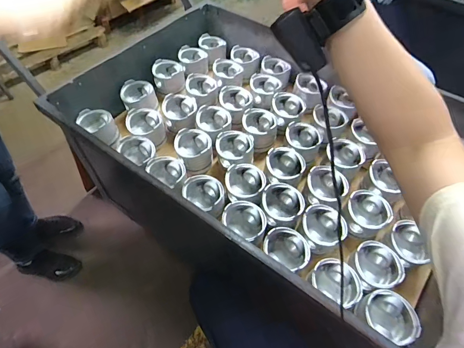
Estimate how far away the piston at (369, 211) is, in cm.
77.8
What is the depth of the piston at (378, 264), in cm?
69.9
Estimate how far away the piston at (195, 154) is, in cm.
90.3
